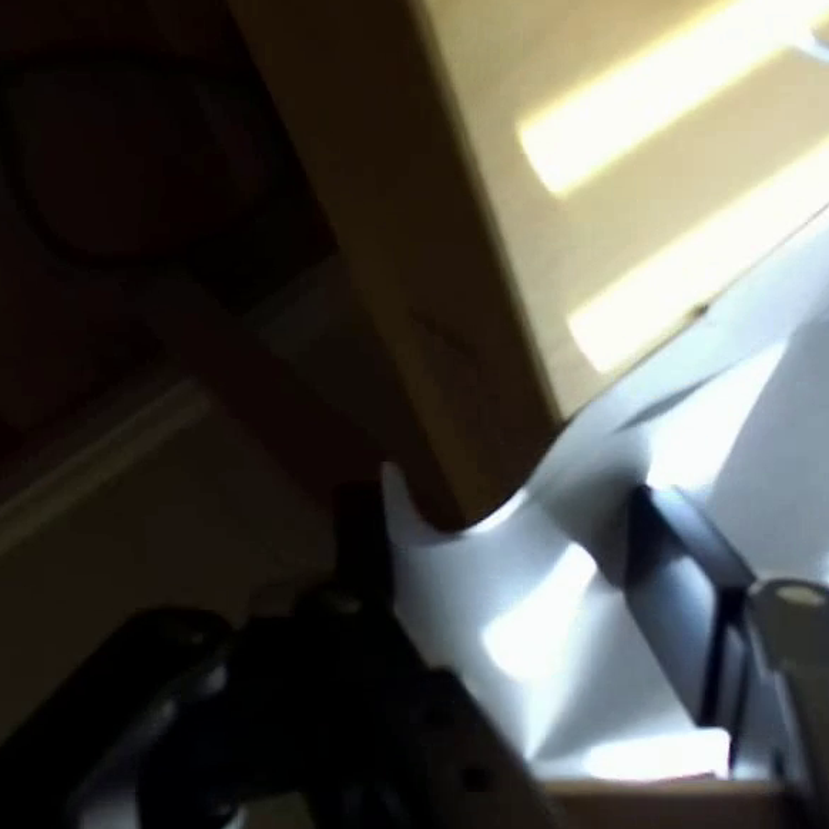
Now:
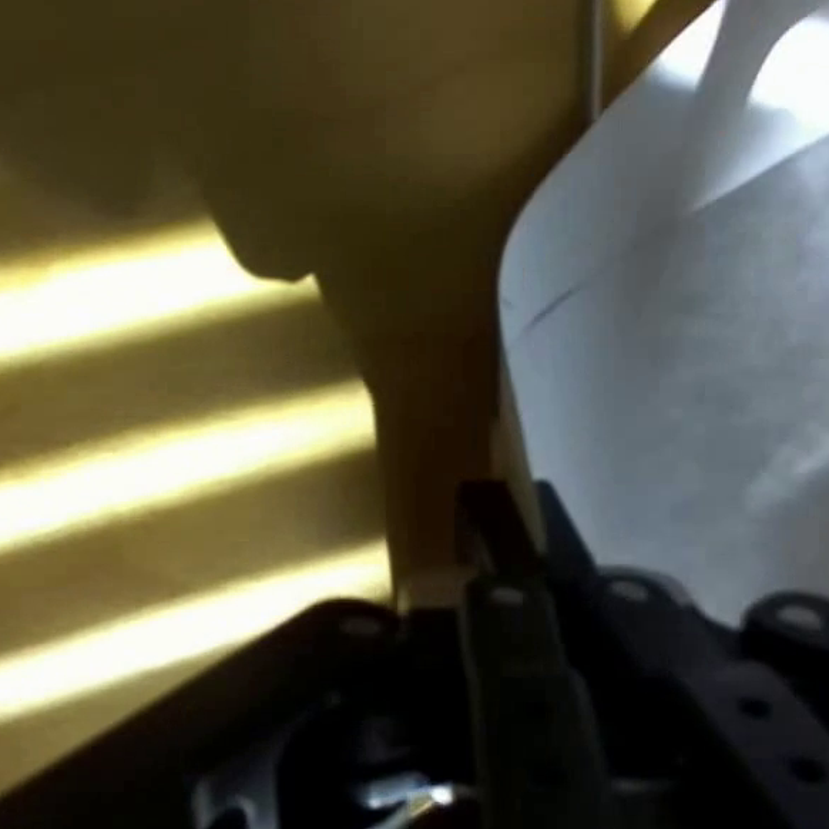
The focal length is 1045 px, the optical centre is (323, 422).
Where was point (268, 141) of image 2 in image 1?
out of view
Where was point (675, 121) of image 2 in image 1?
out of view
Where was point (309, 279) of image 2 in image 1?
out of view
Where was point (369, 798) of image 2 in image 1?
moved
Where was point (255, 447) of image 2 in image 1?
out of view
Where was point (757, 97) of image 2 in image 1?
out of view
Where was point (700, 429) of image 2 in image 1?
out of view
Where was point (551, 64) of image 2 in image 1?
out of view
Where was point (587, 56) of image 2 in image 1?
out of view
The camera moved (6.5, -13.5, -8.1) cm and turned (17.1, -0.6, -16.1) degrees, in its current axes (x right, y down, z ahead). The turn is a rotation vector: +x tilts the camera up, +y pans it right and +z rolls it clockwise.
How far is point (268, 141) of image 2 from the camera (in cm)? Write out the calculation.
In image 1: out of view, so can't triangulate
Depth ≈ 15.4 cm
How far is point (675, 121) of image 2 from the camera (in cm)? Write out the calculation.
In image 1: out of view, so can't triangulate
Depth ≈ 17.4 cm
